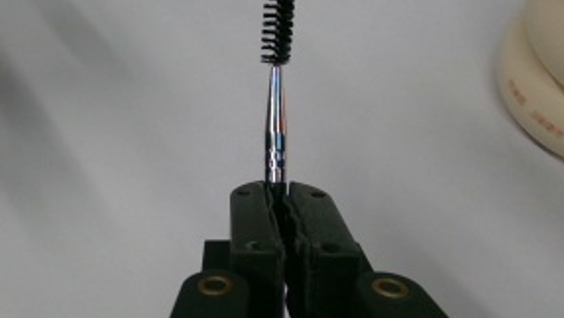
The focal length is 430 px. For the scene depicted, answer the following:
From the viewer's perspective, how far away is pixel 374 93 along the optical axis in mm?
227

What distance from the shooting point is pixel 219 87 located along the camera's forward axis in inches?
9.51

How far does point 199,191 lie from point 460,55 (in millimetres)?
150

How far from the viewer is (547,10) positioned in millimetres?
168

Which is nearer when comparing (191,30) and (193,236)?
(193,236)

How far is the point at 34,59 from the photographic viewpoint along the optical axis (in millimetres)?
272

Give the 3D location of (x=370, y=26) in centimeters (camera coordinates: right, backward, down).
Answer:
(4.8, -24.9, -7.3)

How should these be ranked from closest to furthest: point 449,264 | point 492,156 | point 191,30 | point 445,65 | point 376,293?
point 376,293
point 449,264
point 492,156
point 445,65
point 191,30

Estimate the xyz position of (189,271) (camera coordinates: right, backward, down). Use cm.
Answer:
(-4.3, -19.2, 5.3)

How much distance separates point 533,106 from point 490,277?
2.84 inches

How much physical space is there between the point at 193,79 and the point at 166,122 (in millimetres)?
31

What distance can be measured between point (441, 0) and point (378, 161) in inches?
4.18

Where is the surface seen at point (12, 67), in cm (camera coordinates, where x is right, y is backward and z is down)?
(-18.1, -27.2, -6.2)

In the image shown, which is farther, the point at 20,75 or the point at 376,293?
the point at 20,75

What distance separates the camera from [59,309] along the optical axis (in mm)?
190

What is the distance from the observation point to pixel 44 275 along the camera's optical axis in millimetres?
199

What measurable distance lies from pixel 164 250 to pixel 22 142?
121 millimetres

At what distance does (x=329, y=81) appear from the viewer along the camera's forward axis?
0.234m

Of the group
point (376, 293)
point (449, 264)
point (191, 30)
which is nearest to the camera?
point (376, 293)

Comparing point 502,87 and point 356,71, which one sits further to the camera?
point 356,71

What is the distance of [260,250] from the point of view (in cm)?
7.4

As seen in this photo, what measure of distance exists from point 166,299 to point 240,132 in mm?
92

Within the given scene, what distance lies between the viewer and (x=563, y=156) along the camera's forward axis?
192 mm
